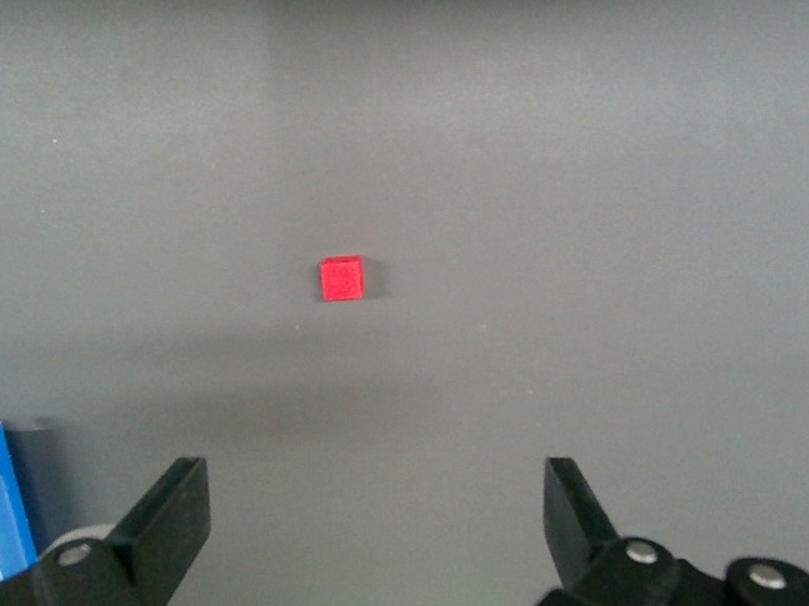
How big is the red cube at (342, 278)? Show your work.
True span ≈ 4.3 cm
Endpoints: (340, 256), (344, 300)
Apparent span = sqrt((344 - 340)^2 + (300 - 256)^2) = 44 px
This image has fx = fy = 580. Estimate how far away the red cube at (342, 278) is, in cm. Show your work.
Distance = focal length * true span / apparent span = 580 * 4.3 / 44 = 56.7 cm
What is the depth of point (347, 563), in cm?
63.5
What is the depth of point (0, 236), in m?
0.56
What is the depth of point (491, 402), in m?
0.60
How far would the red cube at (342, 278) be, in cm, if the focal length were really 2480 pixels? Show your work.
Distance = focal length * true span / apparent span = 2480 * 4.3 / 44 = 242.4 cm
